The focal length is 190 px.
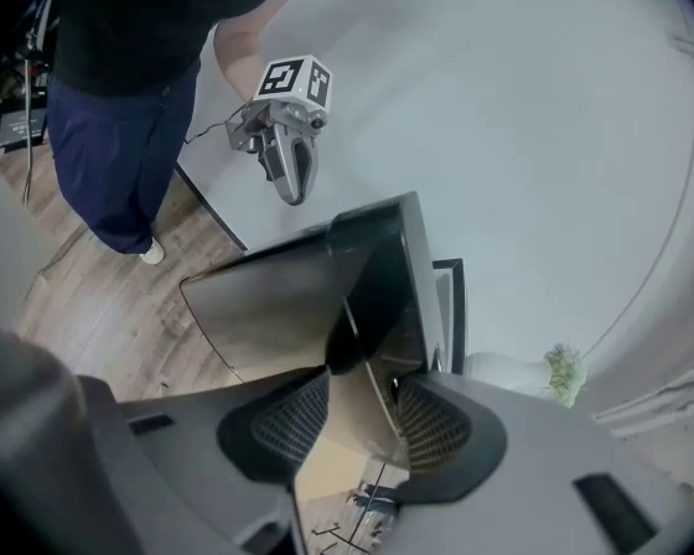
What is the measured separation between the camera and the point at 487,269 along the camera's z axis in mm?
617

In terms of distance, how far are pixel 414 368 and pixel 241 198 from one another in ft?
3.334

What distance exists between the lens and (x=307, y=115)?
8.15 inches

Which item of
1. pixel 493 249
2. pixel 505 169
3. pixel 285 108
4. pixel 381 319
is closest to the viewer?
pixel 381 319

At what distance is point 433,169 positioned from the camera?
0.453 metres

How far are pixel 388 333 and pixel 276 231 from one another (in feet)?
3.051

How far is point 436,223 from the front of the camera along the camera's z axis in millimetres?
574

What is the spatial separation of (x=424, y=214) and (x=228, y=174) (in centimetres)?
86.7

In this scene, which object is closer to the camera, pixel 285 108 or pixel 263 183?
pixel 285 108

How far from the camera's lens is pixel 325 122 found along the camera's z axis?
219 millimetres

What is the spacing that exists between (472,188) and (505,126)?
0.193 metres

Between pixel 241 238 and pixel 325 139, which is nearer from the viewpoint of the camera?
pixel 325 139

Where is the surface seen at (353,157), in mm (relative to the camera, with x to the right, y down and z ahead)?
(17, -367, 515)

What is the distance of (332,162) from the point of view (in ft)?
1.801

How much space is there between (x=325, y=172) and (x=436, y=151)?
35.9cm

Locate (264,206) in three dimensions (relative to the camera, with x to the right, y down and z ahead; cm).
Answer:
(-38.4, -32.7, 80.2)

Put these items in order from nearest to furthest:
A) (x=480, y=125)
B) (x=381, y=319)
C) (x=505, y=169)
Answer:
(x=381, y=319)
(x=480, y=125)
(x=505, y=169)

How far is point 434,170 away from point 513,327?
946mm

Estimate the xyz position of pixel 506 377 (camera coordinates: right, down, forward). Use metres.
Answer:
(0.351, 0.226, 0.305)

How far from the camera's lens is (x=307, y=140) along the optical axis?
23.9 cm

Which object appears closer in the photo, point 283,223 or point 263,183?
point 263,183

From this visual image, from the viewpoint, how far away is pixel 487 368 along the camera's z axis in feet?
1.085

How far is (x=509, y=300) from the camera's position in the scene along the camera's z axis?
26.53 inches
